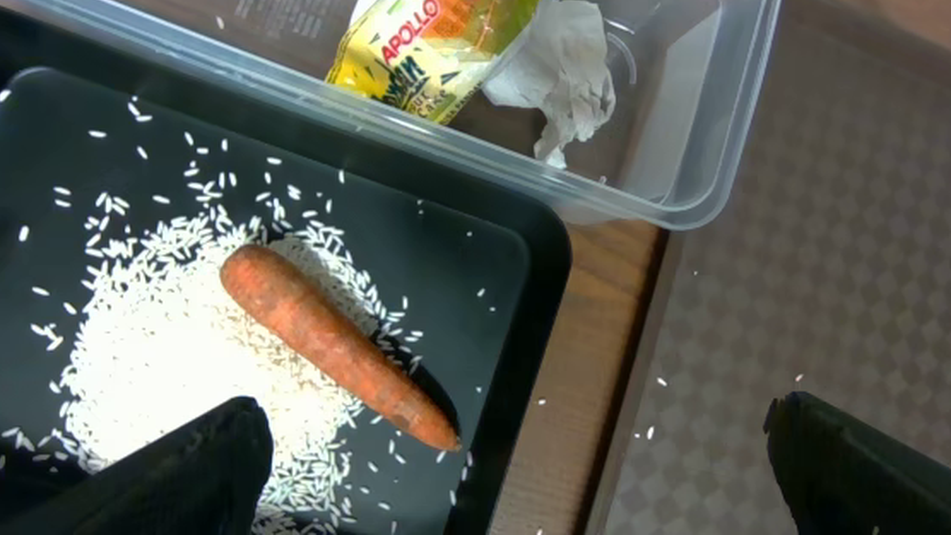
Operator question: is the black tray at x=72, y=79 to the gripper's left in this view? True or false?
True.

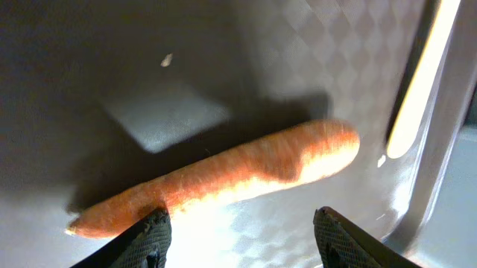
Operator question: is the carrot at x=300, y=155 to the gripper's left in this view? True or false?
False.

